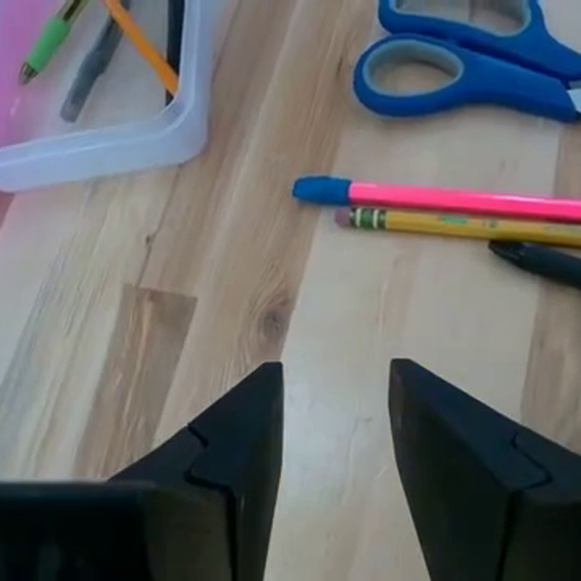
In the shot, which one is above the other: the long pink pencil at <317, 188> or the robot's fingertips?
In the shot, the long pink pencil at <317, 188> is above the robot's fingertips.
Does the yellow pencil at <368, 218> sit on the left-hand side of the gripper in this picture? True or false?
false
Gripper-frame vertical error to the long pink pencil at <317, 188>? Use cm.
The gripper should go 2.3 cm up.
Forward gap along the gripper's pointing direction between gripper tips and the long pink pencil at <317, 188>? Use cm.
12.2 cm along the approach axis.
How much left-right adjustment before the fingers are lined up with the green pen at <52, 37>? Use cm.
About 14.7 cm left.
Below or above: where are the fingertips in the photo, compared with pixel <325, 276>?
In the photo, the fingertips are below pixel <325, 276>.
